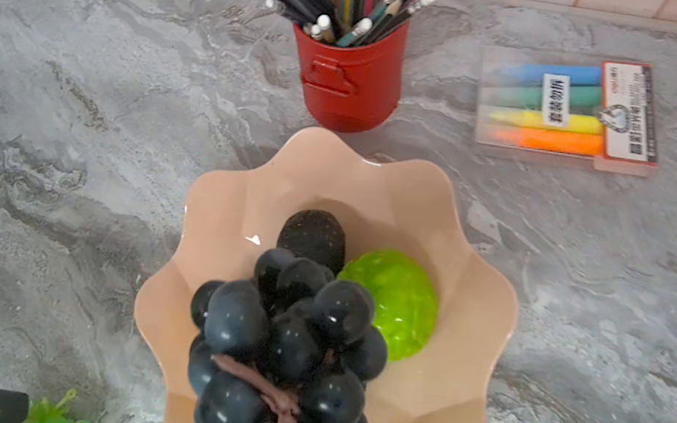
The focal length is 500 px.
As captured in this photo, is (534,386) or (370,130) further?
(370,130)

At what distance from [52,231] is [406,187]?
321 mm

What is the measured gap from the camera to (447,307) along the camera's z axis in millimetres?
371

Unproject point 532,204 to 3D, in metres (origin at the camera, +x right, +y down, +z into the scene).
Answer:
(0.154, -0.007, 0.431)

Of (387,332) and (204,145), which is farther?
(204,145)

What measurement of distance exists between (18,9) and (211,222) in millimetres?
395

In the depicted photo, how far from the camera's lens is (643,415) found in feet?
1.237

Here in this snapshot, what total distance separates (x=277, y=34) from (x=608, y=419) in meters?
0.413

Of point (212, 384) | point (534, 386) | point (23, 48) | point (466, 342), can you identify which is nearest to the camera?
point (212, 384)

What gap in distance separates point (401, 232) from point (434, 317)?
0.235 ft

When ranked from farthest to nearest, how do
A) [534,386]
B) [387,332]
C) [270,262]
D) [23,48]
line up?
[23,48] > [534,386] > [387,332] > [270,262]

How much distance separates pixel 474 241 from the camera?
16.58 inches

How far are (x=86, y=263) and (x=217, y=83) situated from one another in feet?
0.672

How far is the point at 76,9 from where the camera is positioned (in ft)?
1.730

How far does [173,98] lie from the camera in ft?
1.572

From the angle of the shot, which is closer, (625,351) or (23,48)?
(625,351)

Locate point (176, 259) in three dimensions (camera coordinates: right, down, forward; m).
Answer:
(-0.125, 0.034, 0.366)

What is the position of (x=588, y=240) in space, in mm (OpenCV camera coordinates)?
(190, 19, 420)

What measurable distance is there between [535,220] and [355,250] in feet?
0.484

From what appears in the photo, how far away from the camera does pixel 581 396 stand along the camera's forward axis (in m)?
0.381

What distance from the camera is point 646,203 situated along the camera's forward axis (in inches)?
16.90

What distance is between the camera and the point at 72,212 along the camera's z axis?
43.9 centimetres

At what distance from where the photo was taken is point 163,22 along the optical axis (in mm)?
515
